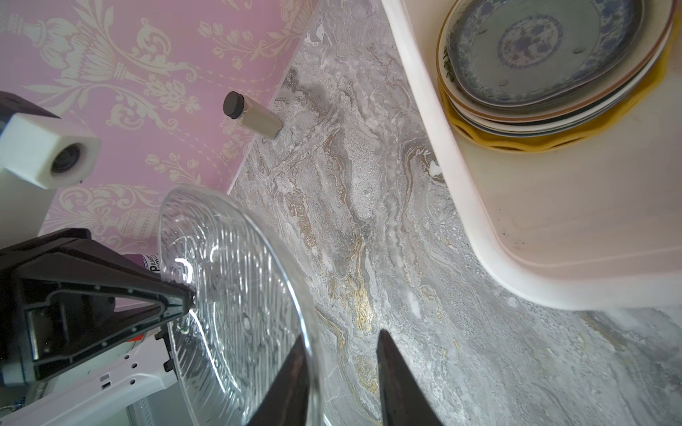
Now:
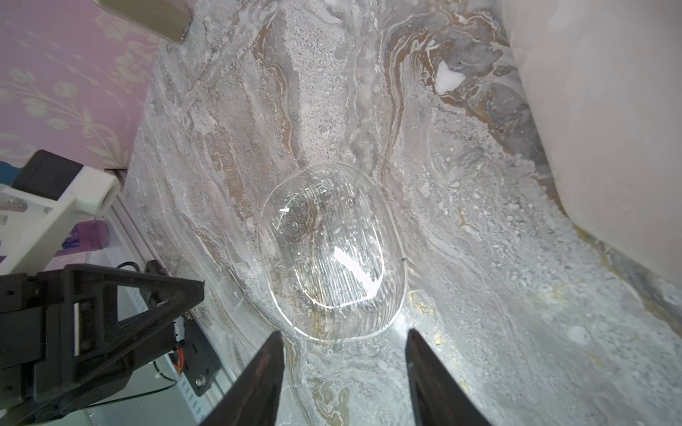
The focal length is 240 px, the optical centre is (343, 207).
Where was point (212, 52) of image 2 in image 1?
[295, 145]
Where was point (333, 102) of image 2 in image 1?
[373, 177]
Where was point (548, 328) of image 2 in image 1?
[497, 300]
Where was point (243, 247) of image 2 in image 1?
[308, 266]
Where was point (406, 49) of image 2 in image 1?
[413, 153]
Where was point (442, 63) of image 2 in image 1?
[432, 161]
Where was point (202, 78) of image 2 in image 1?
[286, 159]
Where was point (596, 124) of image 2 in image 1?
[504, 193]
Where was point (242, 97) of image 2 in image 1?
[314, 172]
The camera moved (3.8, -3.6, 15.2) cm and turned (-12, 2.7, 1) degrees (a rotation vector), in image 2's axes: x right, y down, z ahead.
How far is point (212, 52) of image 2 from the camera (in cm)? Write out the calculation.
In image 1: (295, 145)
Lens distortion: small, but non-square pixels can throw off triangulation
Depth ≈ 28.9 cm
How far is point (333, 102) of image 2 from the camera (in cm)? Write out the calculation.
In image 1: (373, 177)
Lens distortion: small
Without the rotation = (373, 177) rotated by (12, -2.7, -1) degrees = (362, 124)
Parallax in x = 362 − 333 = 29 px
Pixels from centre = 362 − 343 = 19 px
Depth = (focal length × move right − pixels from centre × move ahead) / parallax = (240 × 3.8 − 19 × 15.2) / 29 = (912 − 288.8) / 29 = 623.2 / 29 = 21.5 cm
